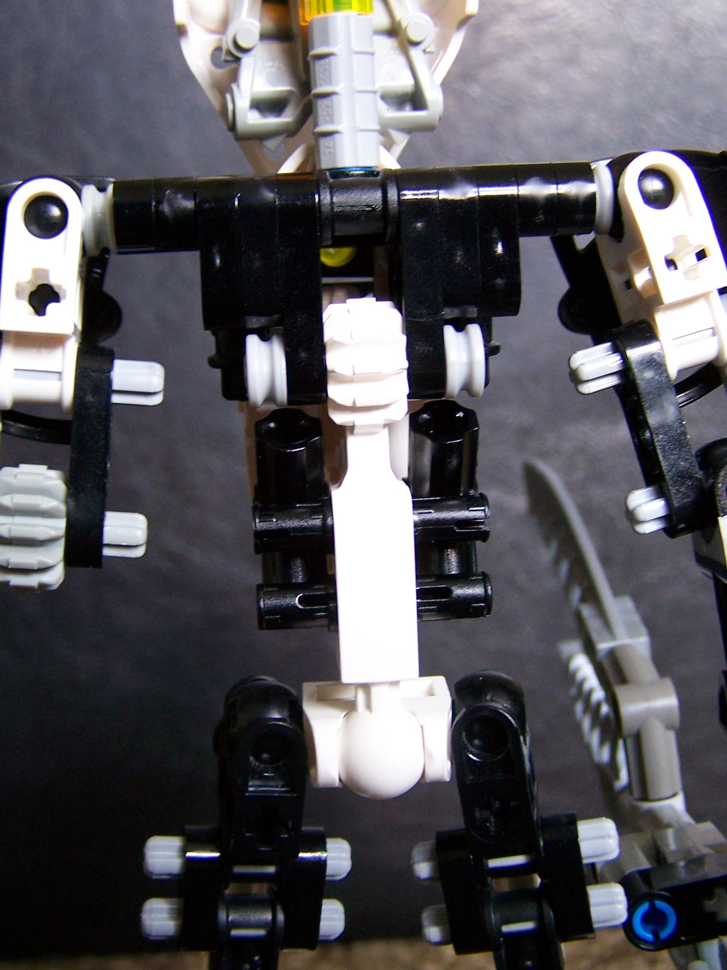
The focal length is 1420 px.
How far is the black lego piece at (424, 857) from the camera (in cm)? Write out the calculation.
Endpoints: (411, 865), (618, 837)
Physical size ≈ 2.4 cm
Size in pixels = √((618 − 411)² + (865 − 837)²) = 209 px
Depth = focal length × physical size / size in pixels = 1420 × 2.4 / 209 = 16.3 cm
